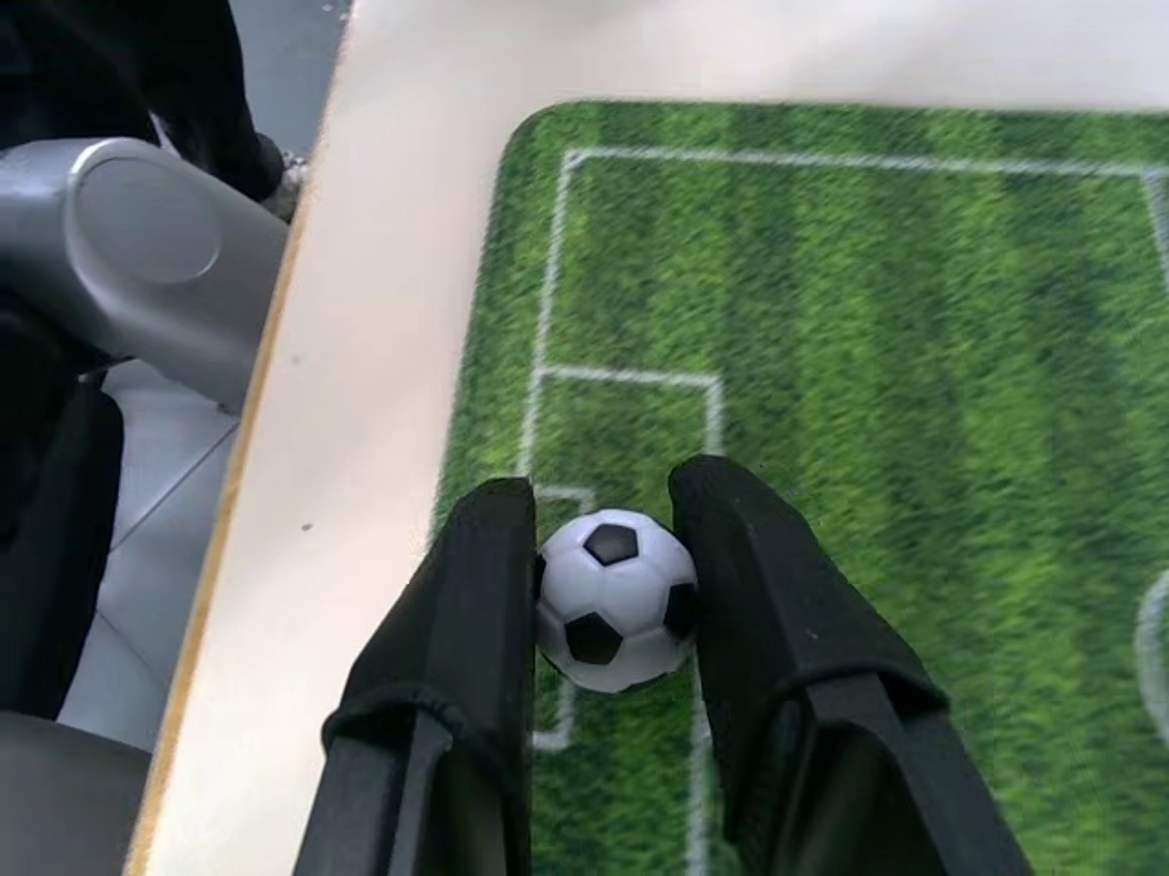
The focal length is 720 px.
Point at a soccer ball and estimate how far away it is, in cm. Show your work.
Location: (614, 595)
Endpoints: (617, 510), (617, 692)
Size in the image = 692 - 510 = 182 px
True size ≈ 2.1 cm
Depth = focal length * true size / size in the image = 720 * 2.1 / 182 = 8.3 cm
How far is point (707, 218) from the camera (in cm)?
13.0
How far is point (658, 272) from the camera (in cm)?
12.7
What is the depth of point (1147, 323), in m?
0.12
